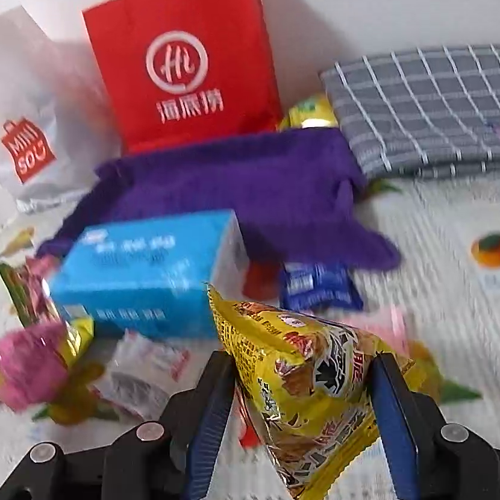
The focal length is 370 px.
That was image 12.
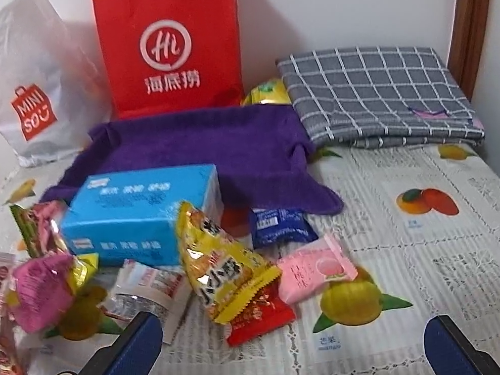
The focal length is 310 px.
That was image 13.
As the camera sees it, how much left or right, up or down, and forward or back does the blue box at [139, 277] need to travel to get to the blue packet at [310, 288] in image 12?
4.9 inches right / 0.3 inches down / 1.1 inches forward
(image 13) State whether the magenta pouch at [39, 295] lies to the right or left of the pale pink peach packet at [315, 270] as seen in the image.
Left
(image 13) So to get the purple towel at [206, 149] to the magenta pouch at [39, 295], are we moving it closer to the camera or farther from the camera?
Closer
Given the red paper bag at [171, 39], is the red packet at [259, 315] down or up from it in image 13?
Down
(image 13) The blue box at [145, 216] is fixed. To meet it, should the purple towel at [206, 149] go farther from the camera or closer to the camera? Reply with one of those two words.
Closer
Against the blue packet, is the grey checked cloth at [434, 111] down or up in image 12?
Up
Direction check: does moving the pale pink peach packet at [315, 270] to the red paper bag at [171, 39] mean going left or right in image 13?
Left
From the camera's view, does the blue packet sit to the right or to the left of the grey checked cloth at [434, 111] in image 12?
Left
